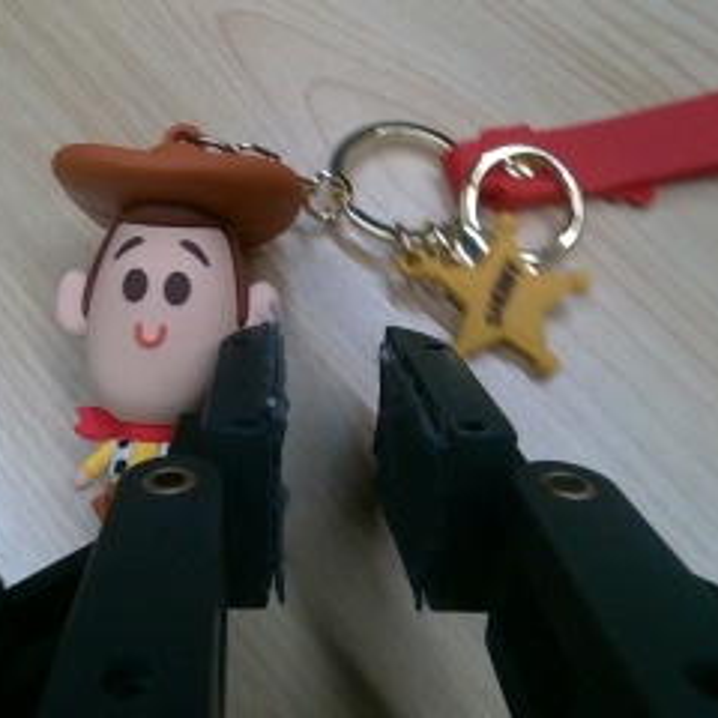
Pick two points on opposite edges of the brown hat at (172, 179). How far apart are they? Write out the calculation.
Actual size ≈ 3.4 cm
Edges: (54, 162), (303, 199)
Size in the image = √((303 − 54)² + (199 − 162)²) = 252 px
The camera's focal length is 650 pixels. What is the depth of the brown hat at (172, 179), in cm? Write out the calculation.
Depth = focal length × actual size ÷ size in the image = 650 × 3.4 ÷ 252 = 8.8 cm
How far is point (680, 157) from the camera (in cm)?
12.8
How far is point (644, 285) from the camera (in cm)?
12.3
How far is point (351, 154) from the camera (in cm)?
13.6
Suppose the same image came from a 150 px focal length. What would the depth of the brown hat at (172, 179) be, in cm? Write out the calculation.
Depth = focal length × actual size ÷ size in the image = 150 × 3.4 ÷ 252 = 2.0 cm
